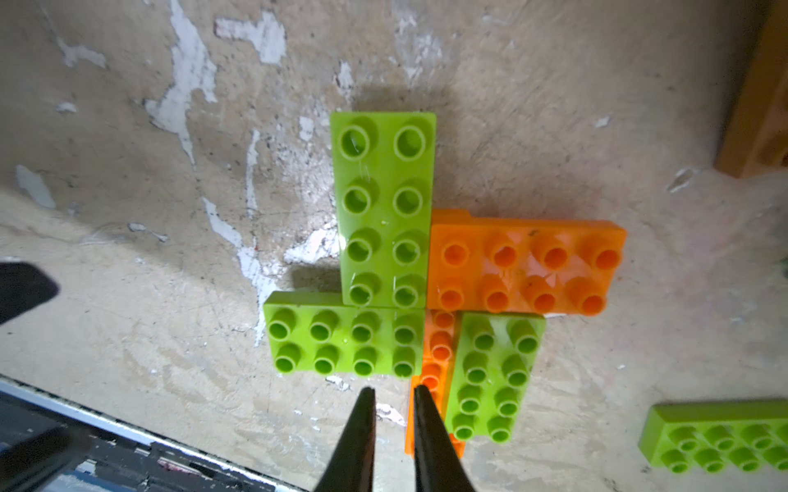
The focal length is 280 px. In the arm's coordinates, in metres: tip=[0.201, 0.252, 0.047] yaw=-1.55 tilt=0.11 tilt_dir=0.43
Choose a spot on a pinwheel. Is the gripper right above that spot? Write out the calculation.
Pinwheel: pixel (426, 306)
Spot straight below the gripper: (395, 366)
Error right in the image ≈ 0.012 m
Error up in the image ≈ 0.026 m
Image right, in the arm's axes = (cos(yaw), sin(yaw)) = (cos(-1.55), sin(-1.55)) = (0.021, -1.000)
Image up, in the arm's axes = (-sin(yaw), cos(yaw)) = (1.000, 0.021)
Move = error right * image right + error up * image up = 0.012 * (0.021, -1.000) + 0.026 * (1.000, 0.021) = (0.026, -0.011) m
Target = tip + move = (0.201, 0.252) + (0.026, -0.011) = (0.227, 0.241) m
Length of the move = sqrt(0.026^2 + (-0.011)^2) = 0.028 m
Lined up (within 0.02 m)? 0.028 >= 0.02, so no
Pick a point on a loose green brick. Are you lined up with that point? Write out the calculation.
Loose green brick: pixel (720, 435)
Spot straight below the gripper: (395, 366)
Error right in the image ≈ 0.157 m
Error up in the image ≈ -0.044 m
Image right, in the arm's axes = (cos(yaw), sin(yaw)) = (cos(-1.55), sin(-1.55)) = (0.021, -1.000)
Image up, in the arm's axes = (-sin(yaw), cos(yaw)) = (1.000, 0.021)
Move = error right * image right + error up * image up = 0.157 * (0.021, -1.000) + (-0.044) * (1.000, 0.021) = (-0.041, -0.158) m
Target = tip + move = (0.201, 0.252) + (-0.041, -0.158) = (0.160, 0.094) m
Length of the move = sqrt((-0.041)^2 + (-0.158)^2) = 0.163 m
Lined up (within 0.02 m)? 0.163 >= 0.02, so no
